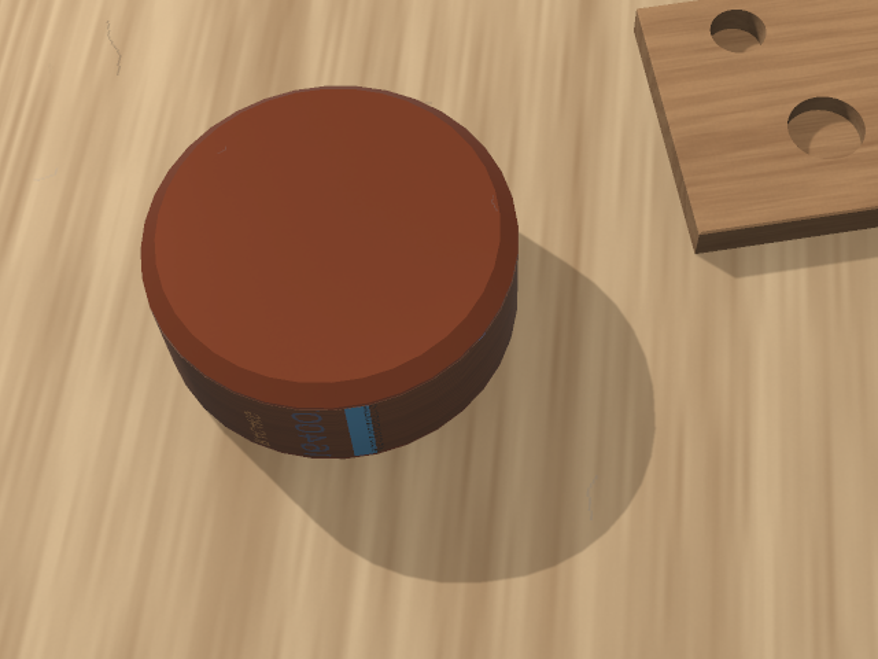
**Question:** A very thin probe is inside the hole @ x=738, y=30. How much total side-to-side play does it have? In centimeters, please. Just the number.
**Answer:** 1.4

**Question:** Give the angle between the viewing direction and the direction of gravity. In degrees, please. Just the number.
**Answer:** 28

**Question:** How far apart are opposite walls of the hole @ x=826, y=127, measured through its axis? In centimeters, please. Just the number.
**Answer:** 1.9

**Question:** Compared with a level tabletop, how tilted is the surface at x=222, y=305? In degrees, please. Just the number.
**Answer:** 0

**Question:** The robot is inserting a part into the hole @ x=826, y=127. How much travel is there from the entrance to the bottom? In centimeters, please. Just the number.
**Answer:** 0.6

